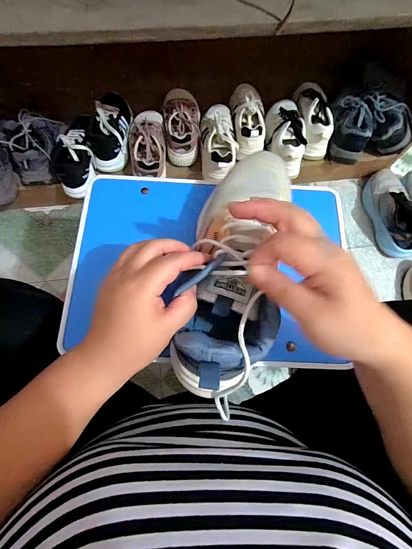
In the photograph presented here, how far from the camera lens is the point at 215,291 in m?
0.25

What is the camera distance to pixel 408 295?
78.1 centimetres

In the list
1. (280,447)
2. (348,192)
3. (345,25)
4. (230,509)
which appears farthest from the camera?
(348,192)

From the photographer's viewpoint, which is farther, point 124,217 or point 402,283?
point 402,283

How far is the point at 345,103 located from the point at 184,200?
0.70m

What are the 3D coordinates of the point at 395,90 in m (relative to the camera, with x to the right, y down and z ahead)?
(0.512, -0.499, 0.730)

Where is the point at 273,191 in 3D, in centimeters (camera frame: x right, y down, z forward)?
(7.5, -9.1, 29.8)

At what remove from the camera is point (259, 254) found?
0.628 ft

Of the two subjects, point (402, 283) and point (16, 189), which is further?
point (402, 283)

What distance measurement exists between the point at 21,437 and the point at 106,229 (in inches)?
9.14

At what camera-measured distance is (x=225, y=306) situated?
24.4 centimetres

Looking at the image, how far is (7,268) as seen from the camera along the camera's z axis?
781 mm

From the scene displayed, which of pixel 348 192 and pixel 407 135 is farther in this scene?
pixel 348 192

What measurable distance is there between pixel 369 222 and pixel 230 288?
0.81 meters

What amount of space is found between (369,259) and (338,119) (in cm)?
42.1

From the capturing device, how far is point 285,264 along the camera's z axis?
182mm

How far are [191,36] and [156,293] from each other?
471mm

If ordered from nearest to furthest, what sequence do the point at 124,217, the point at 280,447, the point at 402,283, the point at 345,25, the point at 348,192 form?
the point at 280,447 < the point at 124,217 < the point at 345,25 < the point at 402,283 < the point at 348,192

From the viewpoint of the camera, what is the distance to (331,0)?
1.535 feet

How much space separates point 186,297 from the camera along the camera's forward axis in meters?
0.23

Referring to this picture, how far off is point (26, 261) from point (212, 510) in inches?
32.48

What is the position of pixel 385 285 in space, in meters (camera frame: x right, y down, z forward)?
(0.545, 0.032, 0.817)

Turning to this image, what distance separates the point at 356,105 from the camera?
0.74 metres
